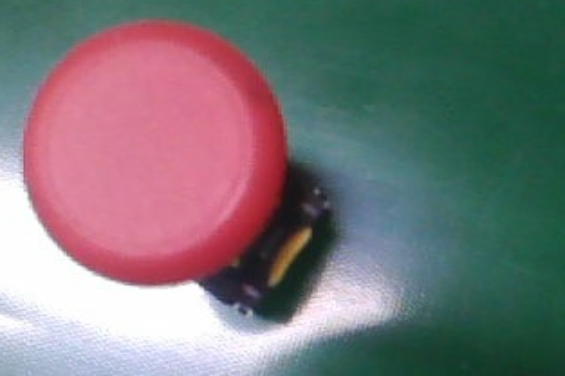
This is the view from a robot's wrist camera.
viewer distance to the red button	12.0 cm
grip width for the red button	3.6 cm
